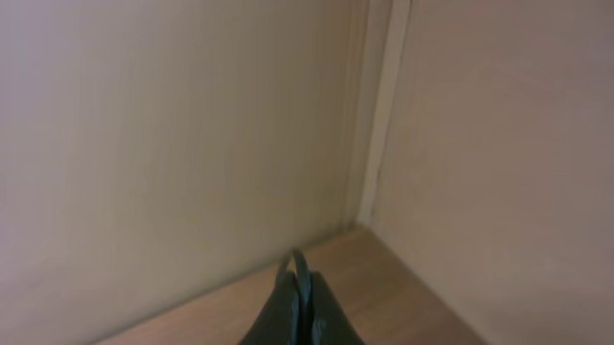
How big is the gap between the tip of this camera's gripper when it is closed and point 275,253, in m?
0.423

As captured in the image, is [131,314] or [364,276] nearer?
[131,314]

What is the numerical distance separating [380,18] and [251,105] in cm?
18.3

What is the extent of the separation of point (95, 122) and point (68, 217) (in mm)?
107

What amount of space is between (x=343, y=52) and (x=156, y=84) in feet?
0.686

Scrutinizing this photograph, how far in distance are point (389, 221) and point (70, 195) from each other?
0.424 metres

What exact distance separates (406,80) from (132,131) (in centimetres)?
31.0

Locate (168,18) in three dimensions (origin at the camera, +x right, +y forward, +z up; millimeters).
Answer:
(-115, 263, 130)

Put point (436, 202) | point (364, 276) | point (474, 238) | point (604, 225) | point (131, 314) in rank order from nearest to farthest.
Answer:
point (604, 225) → point (474, 238) → point (436, 202) → point (131, 314) → point (364, 276)

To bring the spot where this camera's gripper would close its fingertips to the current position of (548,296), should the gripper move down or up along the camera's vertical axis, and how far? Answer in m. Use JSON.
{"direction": "down", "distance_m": 0.085}

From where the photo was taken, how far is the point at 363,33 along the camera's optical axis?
1.195 ft

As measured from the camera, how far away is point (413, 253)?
47.0 cm

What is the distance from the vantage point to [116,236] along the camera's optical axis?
1.138 ft

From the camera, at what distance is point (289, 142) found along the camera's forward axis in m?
0.400

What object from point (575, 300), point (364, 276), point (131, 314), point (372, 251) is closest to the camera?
point (575, 300)

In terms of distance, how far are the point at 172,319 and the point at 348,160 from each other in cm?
33.9

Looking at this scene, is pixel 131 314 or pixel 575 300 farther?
pixel 131 314

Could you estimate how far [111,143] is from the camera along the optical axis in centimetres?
29.4

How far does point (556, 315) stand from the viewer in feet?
0.962

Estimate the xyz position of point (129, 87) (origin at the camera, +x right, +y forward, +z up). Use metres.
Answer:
(-0.156, 0.276, 0.075)

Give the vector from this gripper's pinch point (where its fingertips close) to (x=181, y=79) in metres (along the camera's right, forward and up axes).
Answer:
(-0.116, 0.199, 0.123)

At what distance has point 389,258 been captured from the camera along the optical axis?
20.34 inches

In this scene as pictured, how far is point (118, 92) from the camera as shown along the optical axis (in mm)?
274

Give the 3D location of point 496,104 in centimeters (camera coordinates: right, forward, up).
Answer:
(17.9, 28.8, 6.2)

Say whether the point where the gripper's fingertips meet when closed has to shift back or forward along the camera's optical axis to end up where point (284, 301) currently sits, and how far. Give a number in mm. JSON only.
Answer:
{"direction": "back", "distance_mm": 24}

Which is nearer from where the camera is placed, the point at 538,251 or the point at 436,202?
the point at 538,251

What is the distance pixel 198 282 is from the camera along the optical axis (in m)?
0.448
